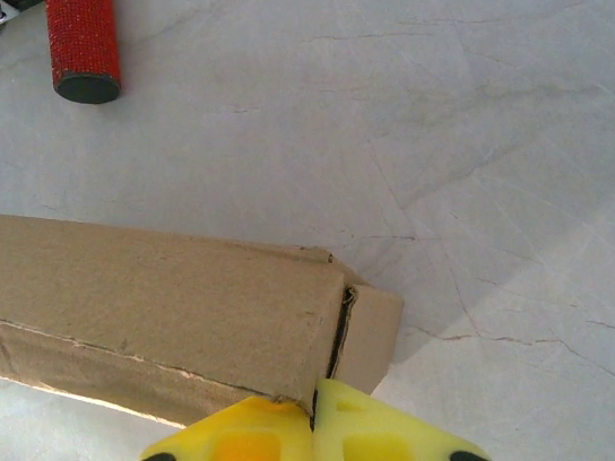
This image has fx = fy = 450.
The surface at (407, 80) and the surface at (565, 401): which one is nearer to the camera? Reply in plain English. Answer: The surface at (565, 401) is closest.
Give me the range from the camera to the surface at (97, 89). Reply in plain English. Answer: That's 27.9 cm.
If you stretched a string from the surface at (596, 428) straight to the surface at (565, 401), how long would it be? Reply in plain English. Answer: About 1.6 cm apart.
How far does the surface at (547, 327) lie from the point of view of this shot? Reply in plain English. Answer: Around 20.8 cm.
